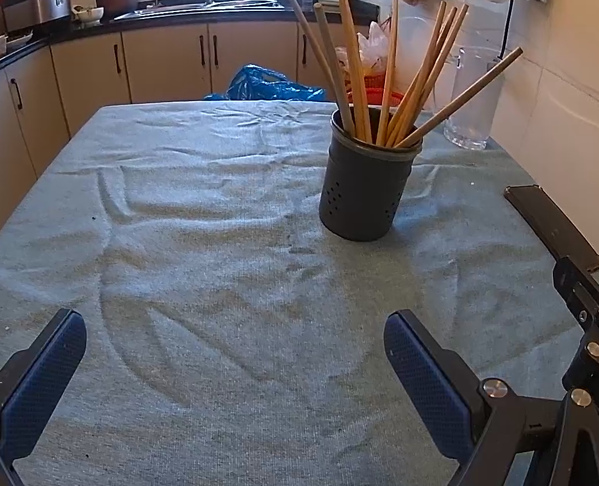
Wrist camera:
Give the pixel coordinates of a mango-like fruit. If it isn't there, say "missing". missing
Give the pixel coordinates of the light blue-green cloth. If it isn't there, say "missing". [181, 288]
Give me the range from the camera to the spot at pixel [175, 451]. 17.2 centimeters
